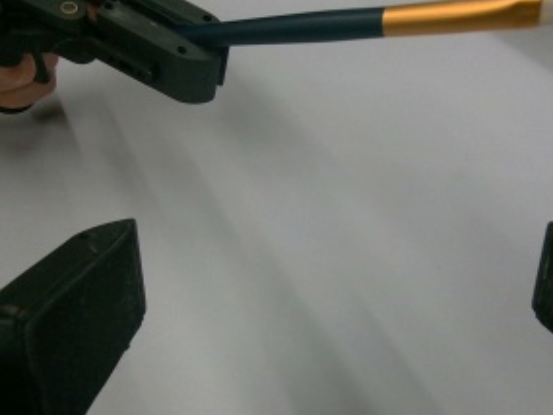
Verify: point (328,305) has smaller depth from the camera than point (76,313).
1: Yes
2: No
2: No
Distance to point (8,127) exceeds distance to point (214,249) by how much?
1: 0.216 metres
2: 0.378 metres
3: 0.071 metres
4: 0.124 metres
3: 0.071 metres
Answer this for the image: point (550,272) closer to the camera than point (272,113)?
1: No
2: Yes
2: Yes
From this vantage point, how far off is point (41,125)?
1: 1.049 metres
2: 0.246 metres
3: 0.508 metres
2: 0.246 metres
